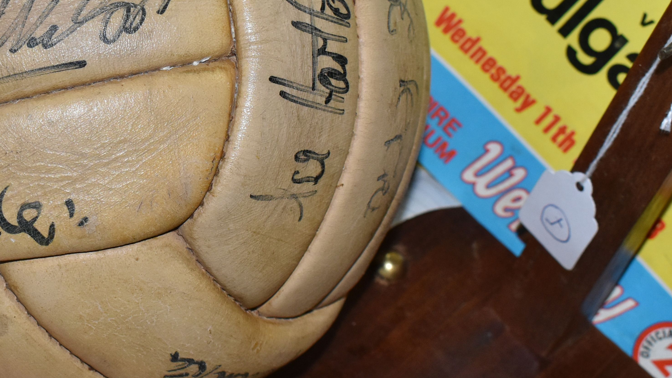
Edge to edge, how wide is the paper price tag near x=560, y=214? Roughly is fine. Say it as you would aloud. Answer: Three centimetres.
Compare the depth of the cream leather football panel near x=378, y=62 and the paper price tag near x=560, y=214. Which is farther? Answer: The paper price tag.
